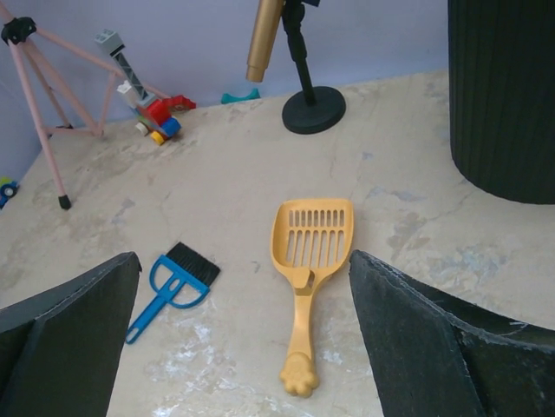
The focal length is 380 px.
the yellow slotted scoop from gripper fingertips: 36.8 centimetres
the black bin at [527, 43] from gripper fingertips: 30.6 centimetres
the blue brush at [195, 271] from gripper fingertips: 39.6 centimetres
